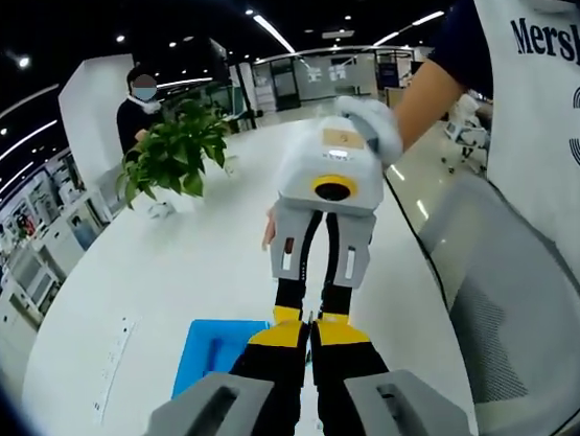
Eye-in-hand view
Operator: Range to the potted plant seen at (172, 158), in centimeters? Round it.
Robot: From where the picture was taken, the potted plant seen at (172, 158) is about 52 cm away.
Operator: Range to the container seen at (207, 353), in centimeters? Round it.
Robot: From where the picture was taken, the container seen at (207, 353) is about 27 cm away.
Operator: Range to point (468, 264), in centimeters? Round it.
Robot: From where the picture was taken, point (468, 264) is about 27 cm away.
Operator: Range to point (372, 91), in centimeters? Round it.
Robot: From where the picture was taken, point (372, 91) is about 523 cm away.
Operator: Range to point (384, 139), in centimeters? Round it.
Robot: From where the picture was taken, point (384, 139) is about 13 cm away.
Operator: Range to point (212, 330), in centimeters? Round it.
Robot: From where the picture was taken, point (212, 330) is about 28 cm away.
